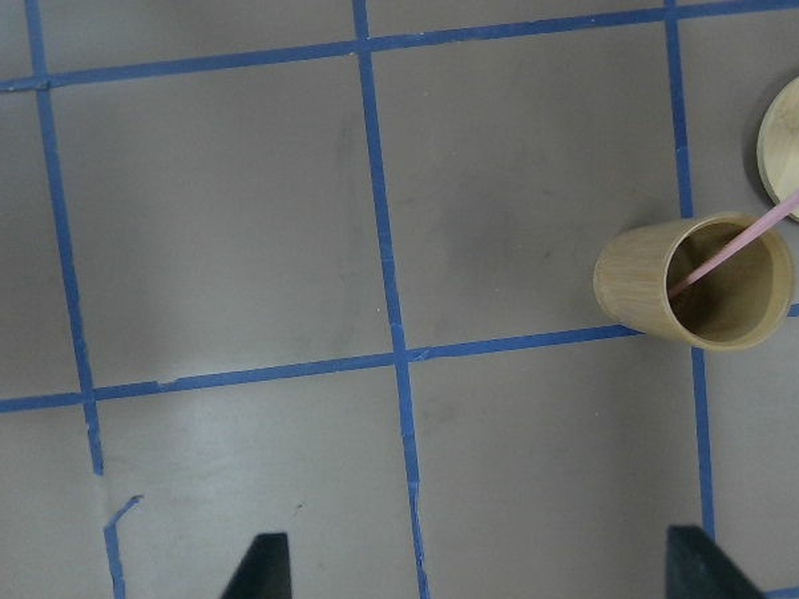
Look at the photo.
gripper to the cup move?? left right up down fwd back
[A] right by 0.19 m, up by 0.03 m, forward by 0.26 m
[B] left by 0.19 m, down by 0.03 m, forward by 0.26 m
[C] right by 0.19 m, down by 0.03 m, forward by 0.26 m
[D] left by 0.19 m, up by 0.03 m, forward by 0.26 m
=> A
